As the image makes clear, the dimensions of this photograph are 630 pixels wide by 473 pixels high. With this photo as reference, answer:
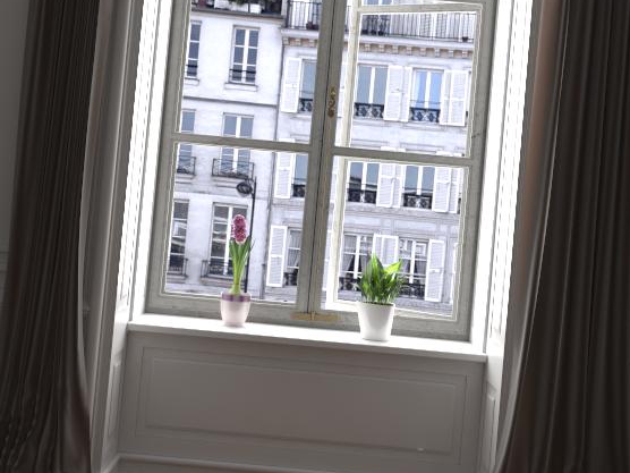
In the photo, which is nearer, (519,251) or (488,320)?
(519,251)

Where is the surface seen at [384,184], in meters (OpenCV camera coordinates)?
(0.51, -0.38, 7.35)

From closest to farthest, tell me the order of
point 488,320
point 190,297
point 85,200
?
point 85,200 < point 488,320 < point 190,297

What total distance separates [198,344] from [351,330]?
0.73 m

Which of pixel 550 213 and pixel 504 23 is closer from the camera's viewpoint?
pixel 550 213

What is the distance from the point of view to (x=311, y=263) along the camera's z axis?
14.7 feet

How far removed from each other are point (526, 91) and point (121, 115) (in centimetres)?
154

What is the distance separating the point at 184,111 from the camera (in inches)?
285

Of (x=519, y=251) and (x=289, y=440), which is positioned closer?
(x=519, y=251)

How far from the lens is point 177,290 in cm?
730

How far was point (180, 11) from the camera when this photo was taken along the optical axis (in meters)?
4.43

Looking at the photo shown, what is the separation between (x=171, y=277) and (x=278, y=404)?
10.6 ft

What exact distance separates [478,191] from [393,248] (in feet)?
9.46

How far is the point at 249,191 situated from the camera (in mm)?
7325

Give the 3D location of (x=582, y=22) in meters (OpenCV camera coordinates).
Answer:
(0.98, -0.78, 3.65)

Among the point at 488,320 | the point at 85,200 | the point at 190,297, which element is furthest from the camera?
the point at 190,297

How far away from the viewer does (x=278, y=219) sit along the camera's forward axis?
7.35 meters

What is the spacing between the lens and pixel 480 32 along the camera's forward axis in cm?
445

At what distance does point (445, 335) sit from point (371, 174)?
9.75 ft

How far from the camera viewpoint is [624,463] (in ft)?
12.2

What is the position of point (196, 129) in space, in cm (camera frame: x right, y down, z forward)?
(-87, -78, 726)

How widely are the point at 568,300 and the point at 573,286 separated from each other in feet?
0.18

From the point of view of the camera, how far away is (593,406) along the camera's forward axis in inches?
145
